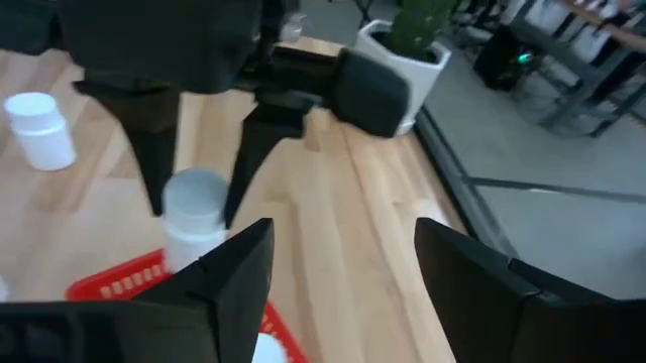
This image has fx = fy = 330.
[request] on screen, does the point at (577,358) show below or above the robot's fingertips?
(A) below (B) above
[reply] A
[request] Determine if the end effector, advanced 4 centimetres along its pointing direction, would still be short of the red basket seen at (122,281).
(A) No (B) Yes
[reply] B
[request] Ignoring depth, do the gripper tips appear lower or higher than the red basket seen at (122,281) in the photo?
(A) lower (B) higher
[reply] B
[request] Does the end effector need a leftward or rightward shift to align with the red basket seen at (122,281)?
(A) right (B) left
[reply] B
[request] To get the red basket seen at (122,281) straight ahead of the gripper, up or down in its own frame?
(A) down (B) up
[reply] A
